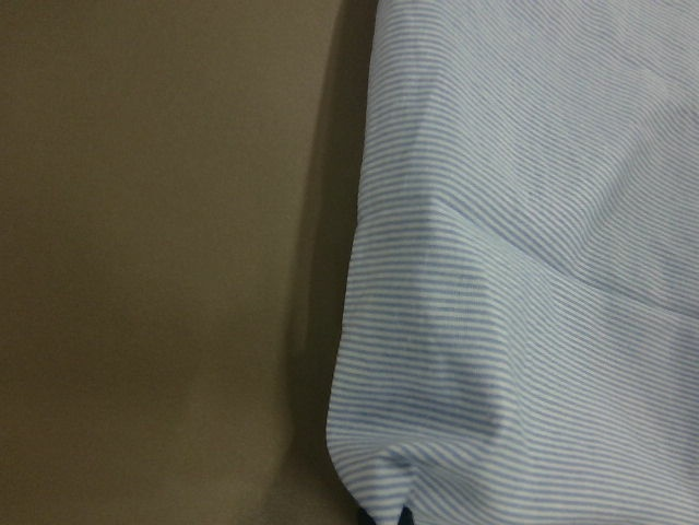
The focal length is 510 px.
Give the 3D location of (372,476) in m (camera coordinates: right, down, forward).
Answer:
(0.006, 0.058, 0.141)

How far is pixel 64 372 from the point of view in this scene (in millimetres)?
151

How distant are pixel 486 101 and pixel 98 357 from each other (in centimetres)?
15.9

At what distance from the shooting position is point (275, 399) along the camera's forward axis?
172 mm

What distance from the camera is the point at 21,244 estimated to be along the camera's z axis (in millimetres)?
150

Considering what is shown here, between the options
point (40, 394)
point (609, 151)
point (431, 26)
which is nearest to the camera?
point (40, 394)

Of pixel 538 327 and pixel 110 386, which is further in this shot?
pixel 538 327

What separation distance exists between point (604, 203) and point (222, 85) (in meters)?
0.160

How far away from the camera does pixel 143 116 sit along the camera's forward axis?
0.166 metres

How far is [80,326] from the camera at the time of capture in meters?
0.153

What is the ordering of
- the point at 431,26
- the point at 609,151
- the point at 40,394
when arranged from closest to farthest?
the point at 40,394
the point at 431,26
the point at 609,151

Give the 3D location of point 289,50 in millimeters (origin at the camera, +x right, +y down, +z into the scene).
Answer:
(-22, -79, 187)

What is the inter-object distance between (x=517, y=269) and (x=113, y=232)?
0.136 metres

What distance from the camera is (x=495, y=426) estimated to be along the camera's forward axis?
5.64 inches

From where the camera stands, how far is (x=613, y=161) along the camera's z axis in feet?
0.718

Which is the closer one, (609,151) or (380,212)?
(380,212)

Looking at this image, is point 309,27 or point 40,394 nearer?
point 40,394

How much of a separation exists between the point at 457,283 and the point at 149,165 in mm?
105

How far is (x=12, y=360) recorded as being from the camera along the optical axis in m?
0.146

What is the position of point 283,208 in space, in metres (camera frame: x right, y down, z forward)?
(-0.024, -0.020, 0.180)

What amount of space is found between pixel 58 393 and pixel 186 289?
0.047 m

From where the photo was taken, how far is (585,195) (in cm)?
20.5
